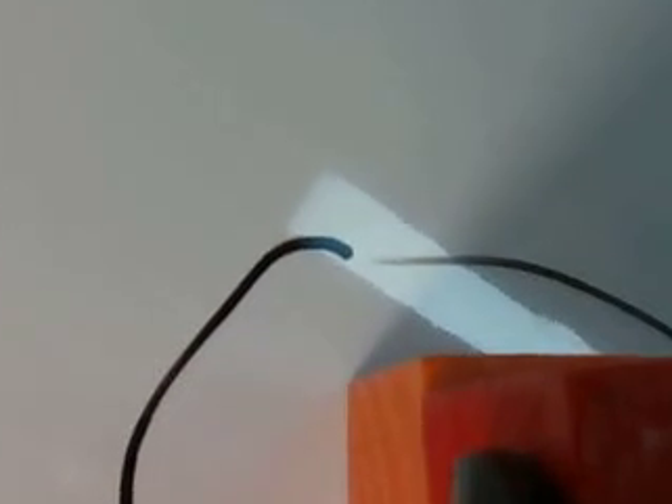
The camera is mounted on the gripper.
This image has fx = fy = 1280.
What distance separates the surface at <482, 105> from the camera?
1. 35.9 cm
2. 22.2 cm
2
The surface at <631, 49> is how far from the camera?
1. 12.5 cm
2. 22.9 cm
2
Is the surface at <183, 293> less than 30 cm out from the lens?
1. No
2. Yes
2
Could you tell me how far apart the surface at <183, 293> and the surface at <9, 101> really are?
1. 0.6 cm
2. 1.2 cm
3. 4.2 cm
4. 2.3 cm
3
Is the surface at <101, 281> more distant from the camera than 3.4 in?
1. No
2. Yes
2
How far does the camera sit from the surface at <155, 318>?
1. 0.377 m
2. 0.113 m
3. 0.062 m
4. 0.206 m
4
